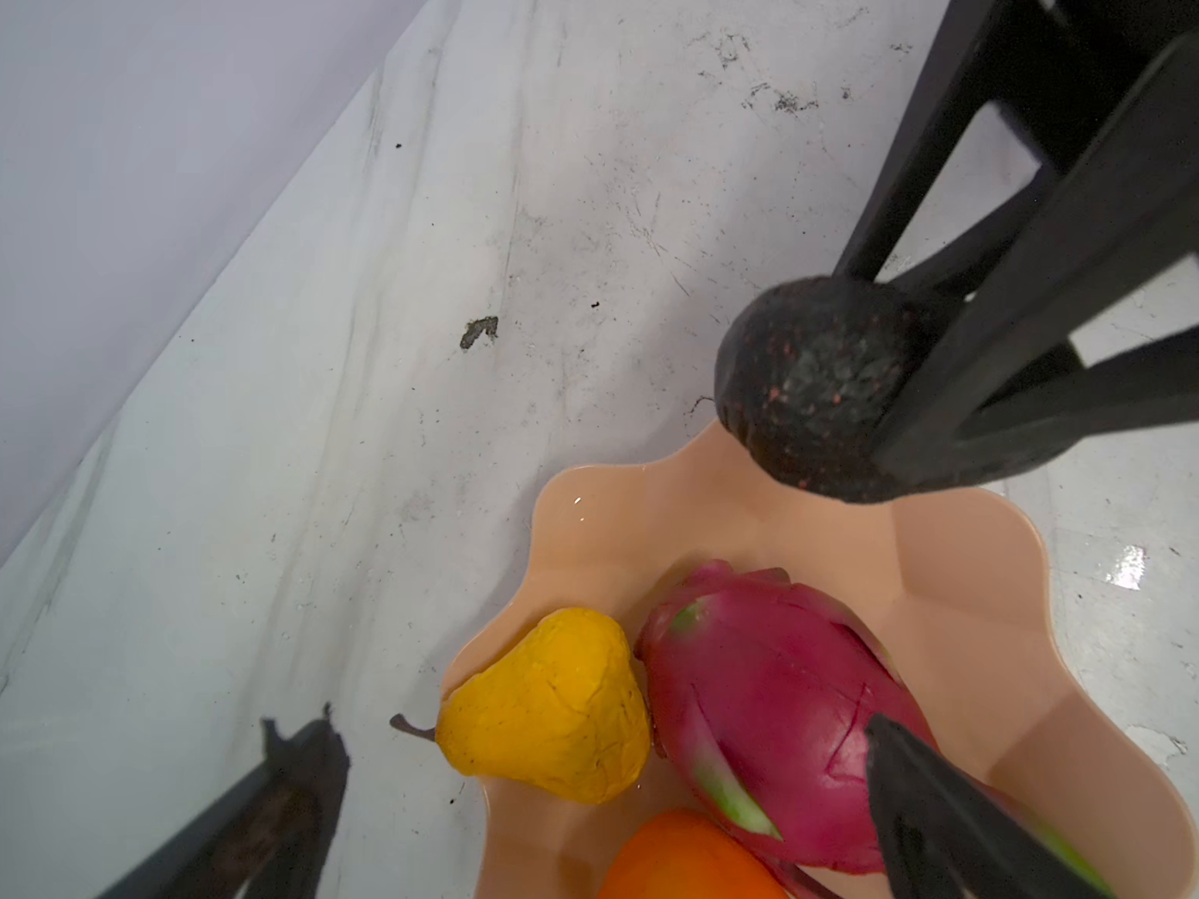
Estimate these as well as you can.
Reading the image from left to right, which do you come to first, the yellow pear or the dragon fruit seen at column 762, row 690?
the yellow pear
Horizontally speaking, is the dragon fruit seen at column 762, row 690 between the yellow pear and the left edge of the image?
no
